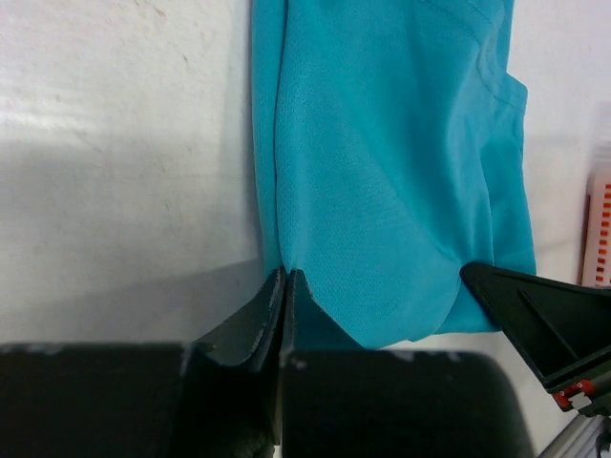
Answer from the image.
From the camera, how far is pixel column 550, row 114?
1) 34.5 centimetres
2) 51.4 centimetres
1) 34.5 centimetres
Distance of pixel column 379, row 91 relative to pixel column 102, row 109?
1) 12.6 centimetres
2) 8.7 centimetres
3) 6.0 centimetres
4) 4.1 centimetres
1) 12.6 centimetres
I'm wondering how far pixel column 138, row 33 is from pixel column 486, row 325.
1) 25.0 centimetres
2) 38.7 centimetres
1) 25.0 centimetres
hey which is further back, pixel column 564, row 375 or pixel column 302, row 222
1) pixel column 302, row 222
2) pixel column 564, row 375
2) pixel column 564, row 375
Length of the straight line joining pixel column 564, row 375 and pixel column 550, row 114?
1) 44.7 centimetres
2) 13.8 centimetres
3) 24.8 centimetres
3) 24.8 centimetres
